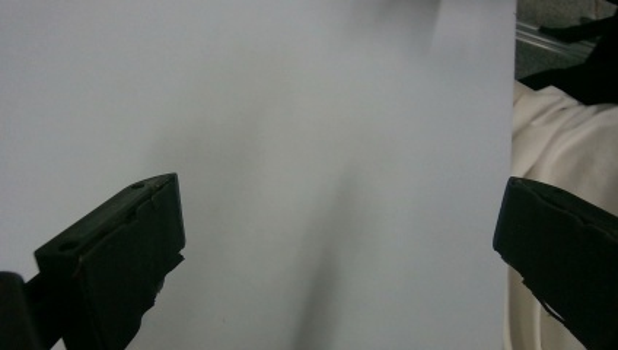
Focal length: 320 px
Q: Depth of the spot at pixel (209,236) from the viewer?
A: 80 mm
B: 179 mm
C: 119 mm
A: B
Q: Depth of the pale cloth near (561,145) from the viewer?
A: 241 mm
B: 480 mm
C: 956 mm
D: 121 mm
A: A
Q: Depth of the spot at pixel (276,169) from the viewer?
A: 108 mm
B: 197 mm
C: 59 mm
A: B
Q: Depth of the spot at pixel (45,229) from the viewer?
A: 171 mm
B: 117 mm
A: A
Q: Depth of the spot at pixel (442,204) from the viewer?
A: 293 mm
B: 199 mm
C: 136 mm
A: B
Q: Depth of the spot at pixel (112,45) from the viewer?
A: 119 mm
B: 218 mm
A: B
Q: What distance is the spot at pixel (232,94) from the camera at?
A: 74 mm
B: 213 mm
C: 363 mm
D: 125 mm
A: B
Q: Let me know the depth of the spot at pixel (563,289).
A: 45 mm
B: 70 mm
C: 28 mm
A: B
